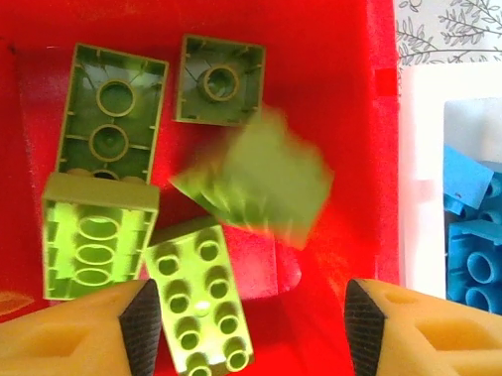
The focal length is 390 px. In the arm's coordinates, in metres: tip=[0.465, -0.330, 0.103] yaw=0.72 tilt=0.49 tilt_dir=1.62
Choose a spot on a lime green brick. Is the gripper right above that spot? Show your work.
Lime green brick: at (99, 220)
Where the gripper would land: (204, 236)
Gap right in the image ≈ -0.035 m
Gap up in the image ≈ 0.015 m
Image right, in the arm's axes = (cos(yaw), sin(yaw)) = (cos(0.72), sin(0.72)) = (0.752, 0.659)
Image up, in the arm's axes = (-sin(yaw), cos(yaw)) = (-0.659, 0.752)
Move = gap right · image right + gap up · image up = -0.035 · (0.752, 0.659) + 0.015 · (-0.659, 0.752) = (-0.036, -0.012) m
Target = tip + move = (0.465, -0.330) + (-0.036, -0.012) = (0.429, -0.342) m
Length of the move = √((-0.036)² + (-0.012)²) = 0.038 m
Lined up (within 0.02 m)? 0.038 ≥ 0.02, so no
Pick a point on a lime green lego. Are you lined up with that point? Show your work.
Lime green lego: at (220, 81)
Where the gripper would land: (204, 236)
Gap right in the image ≈ 0.008 m
Gap up in the image ≈ 0.059 m
Image right, in the arm's axes = (cos(yaw), sin(yaw)) = (cos(0.72), sin(0.72)) = (0.752, 0.659)
Image up, in the arm's axes = (-sin(yaw), cos(yaw)) = (-0.659, 0.752)
Move = gap right · image right + gap up · image up = 0.008 · (0.752, 0.659) + 0.059 · (-0.659, 0.752) = (-0.033, 0.050) m
Target = tip + move = (0.465, -0.330) + (-0.033, 0.050) = (0.432, -0.280) m
Length of the move = √((-0.033)² + 0.050²) = 0.060 m
Lined up (within 0.02 m)? 0.060 ≥ 0.02, so no
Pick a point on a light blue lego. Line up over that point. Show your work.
Light blue lego: at (496, 262)
Where the gripper would land: (204, 236)
Gap right in the image ≈ 0.117 m
Gap up in the image ≈ -0.016 m
Image right, in the arm's axes = (cos(yaw), sin(yaw)) = (cos(0.72), sin(0.72)) = (0.752, 0.659)
Image up, in the arm's axes = (-sin(yaw), cos(yaw)) = (-0.659, 0.752)
Move = gap right · image right + gap up · image up = 0.117 · (0.752, 0.659) + (-0.016) · (-0.659, 0.752) = (0.099, 0.065) m
Target = tip + move = (0.465, -0.330) + (0.099, 0.065) = (0.564, -0.265) m
Length of the move = √(0.099² + 0.065²) = 0.118 m
Already lined up (within 0.02 m)? 0.118 ≥ 0.02, so no
